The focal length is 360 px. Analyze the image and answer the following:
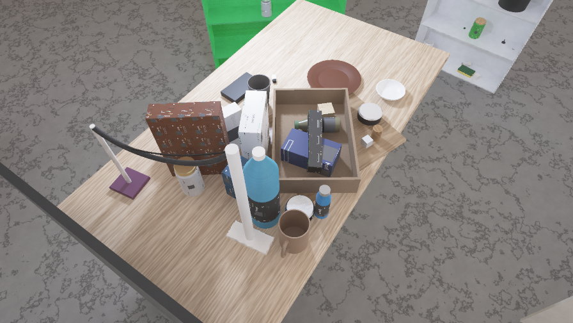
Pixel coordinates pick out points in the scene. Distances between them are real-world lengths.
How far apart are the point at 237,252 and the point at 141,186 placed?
374mm

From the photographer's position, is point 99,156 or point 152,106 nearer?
point 152,106

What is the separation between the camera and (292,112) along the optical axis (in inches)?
51.47

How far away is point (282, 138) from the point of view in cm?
123.7

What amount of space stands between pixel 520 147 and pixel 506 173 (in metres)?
0.26

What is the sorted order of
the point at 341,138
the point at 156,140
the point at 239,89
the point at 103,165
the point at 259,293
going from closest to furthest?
the point at 259,293 → the point at 156,140 → the point at 341,138 → the point at 239,89 → the point at 103,165

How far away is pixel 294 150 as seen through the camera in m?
1.13

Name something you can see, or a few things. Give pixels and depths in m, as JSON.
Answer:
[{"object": "mug", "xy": [293, 228], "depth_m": 1.046}, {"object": "bottle", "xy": [323, 202], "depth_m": 0.989}, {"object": "bowl", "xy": [390, 90], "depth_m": 1.371}, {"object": "box", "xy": [300, 152], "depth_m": 1.123}]

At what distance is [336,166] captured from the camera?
3.835 ft

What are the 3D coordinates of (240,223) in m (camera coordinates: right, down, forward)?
(-0.131, 0.177, 1.044)

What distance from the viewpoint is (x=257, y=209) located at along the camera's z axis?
3.146ft

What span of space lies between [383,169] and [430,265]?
0.63 metres

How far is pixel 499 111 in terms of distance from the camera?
256.7 centimetres

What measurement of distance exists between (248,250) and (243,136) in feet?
1.04

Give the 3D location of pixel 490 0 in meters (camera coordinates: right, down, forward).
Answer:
(1.307, -1.028, 2.336)

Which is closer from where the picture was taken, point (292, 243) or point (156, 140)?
point (292, 243)

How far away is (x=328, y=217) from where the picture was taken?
107.0cm

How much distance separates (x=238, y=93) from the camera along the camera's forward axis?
1.34 metres
